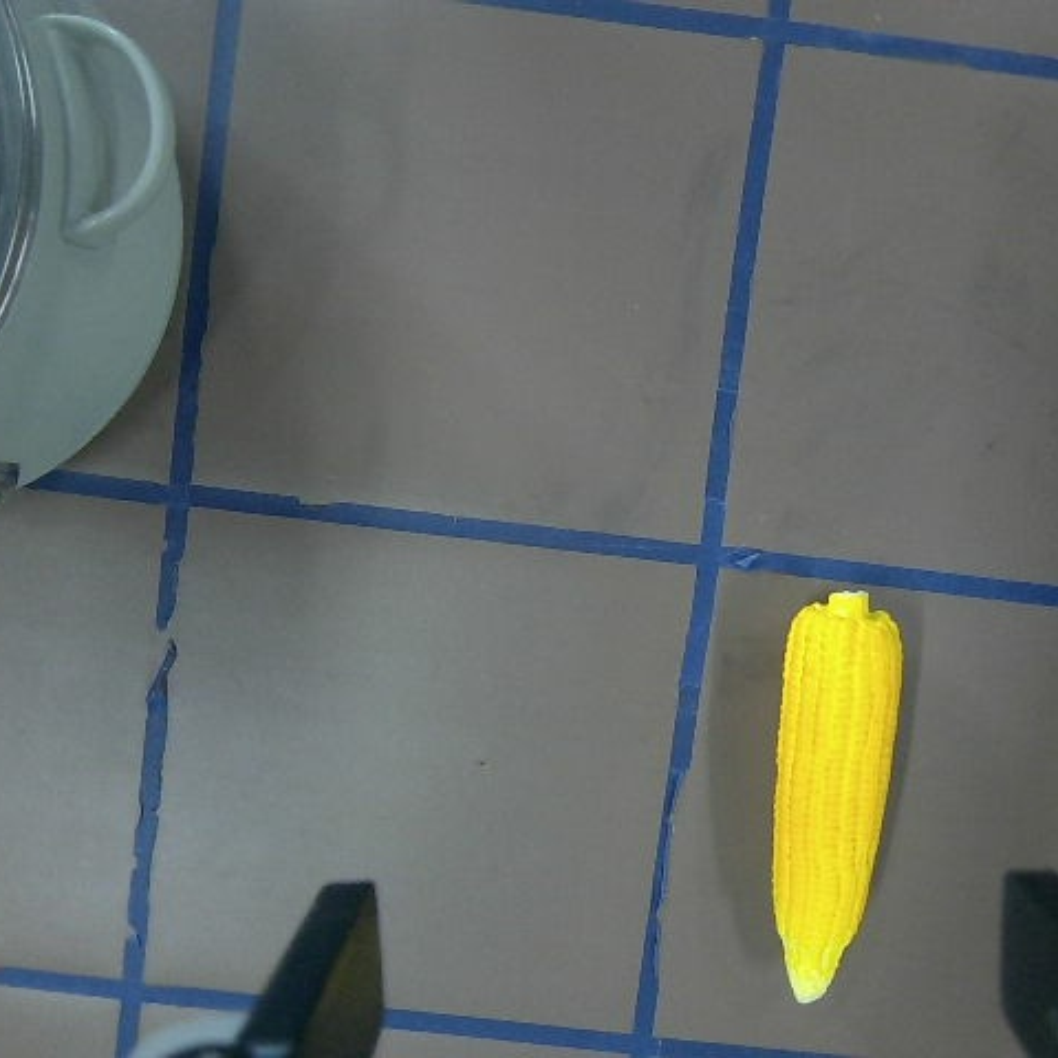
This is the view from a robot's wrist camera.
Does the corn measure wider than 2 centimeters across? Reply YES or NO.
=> YES
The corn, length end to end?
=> 18.6 centimeters
